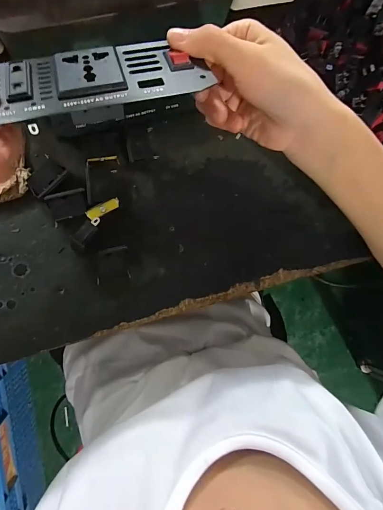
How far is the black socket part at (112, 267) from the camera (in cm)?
27.0
